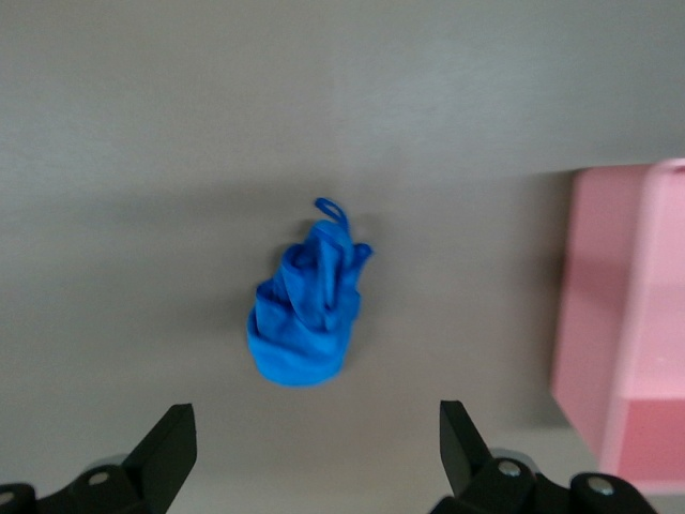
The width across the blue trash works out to 8.1 cm.
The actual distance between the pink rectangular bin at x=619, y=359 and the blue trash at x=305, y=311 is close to 22.7 cm.
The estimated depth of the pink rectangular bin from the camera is 28.9 cm.
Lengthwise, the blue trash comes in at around 15.8 cm.
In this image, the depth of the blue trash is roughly 31.9 cm.
